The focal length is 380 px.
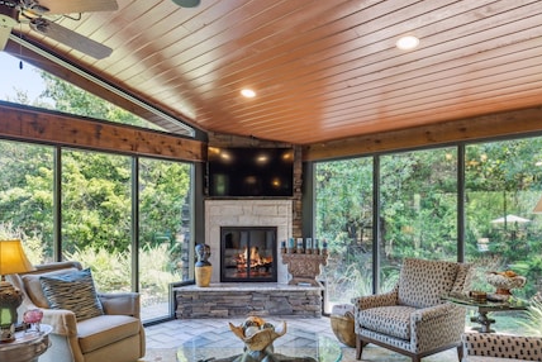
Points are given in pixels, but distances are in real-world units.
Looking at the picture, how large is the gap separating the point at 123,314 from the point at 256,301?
2.05 m

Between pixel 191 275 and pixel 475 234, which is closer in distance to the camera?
pixel 475 234

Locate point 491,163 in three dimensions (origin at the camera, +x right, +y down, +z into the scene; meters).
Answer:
(2.47, -0.18, 4.42)

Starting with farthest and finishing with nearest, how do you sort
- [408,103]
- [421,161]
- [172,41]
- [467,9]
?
[421,161], [408,103], [172,41], [467,9]

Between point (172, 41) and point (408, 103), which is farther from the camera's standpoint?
point (408, 103)

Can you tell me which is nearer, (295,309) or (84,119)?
(84,119)

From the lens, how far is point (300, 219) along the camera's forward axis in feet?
19.2

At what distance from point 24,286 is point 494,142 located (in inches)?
198

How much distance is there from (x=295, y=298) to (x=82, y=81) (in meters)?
3.90

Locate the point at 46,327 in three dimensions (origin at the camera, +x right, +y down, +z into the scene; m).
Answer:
(-1.81, 1.18, 2.90)

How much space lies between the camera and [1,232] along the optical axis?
3689mm

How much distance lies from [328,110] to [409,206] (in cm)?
167

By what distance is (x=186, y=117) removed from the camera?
5.36m

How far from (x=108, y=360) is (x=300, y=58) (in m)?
3.13

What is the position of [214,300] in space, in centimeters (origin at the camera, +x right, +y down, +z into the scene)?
(-79, 167, 514)

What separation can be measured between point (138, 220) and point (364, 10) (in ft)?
11.8

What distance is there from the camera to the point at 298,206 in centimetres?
586

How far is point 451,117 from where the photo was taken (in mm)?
4484

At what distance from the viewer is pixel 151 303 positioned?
4971mm

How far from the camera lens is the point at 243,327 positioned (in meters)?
2.56

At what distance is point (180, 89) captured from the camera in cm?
444

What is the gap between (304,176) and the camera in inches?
234

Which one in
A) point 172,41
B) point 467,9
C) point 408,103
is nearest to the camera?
point 467,9
